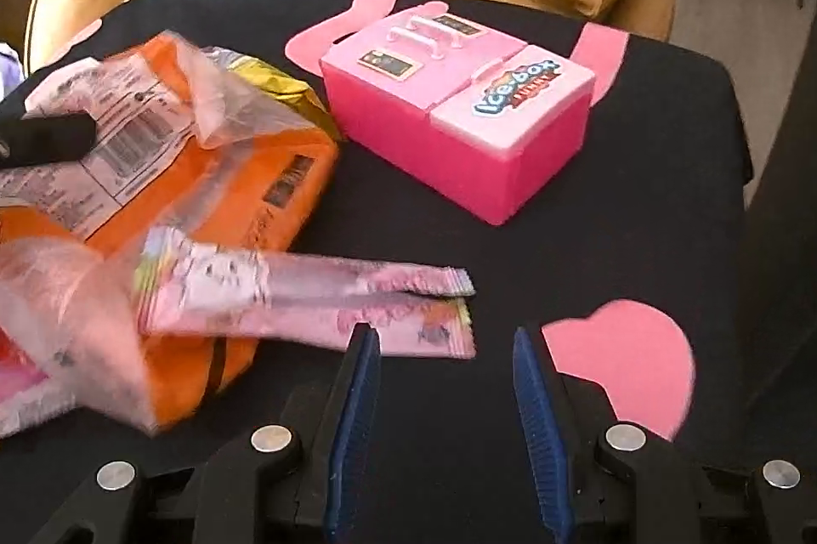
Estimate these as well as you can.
- The pink box at <474, 110> doesn't move. Which way, right or left, does the orange bag at <200, 153> need to travel in the image to reach it?
- right
- Is the pink box at <474, 110> too wide to go between the gripper's fingers at their full opening of 20 centimeters?
- nope
